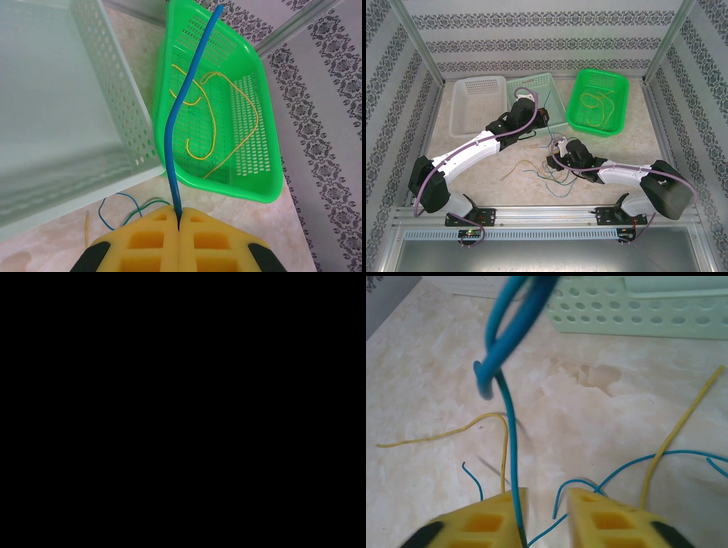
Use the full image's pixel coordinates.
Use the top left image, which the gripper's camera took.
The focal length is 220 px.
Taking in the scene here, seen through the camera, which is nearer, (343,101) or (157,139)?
(157,139)

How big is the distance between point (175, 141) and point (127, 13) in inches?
12.10

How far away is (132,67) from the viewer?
0.42 metres

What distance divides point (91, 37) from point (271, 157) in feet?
1.23

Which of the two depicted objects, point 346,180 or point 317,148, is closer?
point 346,180

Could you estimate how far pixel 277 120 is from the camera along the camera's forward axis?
690mm

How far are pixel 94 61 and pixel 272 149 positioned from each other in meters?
0.35

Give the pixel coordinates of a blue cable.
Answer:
(175,113)

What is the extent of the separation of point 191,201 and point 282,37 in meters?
0.57

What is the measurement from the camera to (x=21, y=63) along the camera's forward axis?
0.991 ft

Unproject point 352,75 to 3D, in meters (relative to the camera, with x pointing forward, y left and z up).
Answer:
(0.539, -0.430, 0.154)

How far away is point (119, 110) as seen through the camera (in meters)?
0.33

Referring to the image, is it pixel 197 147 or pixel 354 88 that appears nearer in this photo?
pixel 197 147

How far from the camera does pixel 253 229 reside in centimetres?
45.0

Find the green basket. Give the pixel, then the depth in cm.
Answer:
[265, 141], 43.7 cm

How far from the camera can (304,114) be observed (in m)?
0.63

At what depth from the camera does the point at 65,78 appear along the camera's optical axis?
0.33m

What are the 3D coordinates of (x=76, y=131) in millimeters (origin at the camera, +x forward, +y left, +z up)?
(314, 142, 9)

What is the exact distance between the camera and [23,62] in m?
0.30
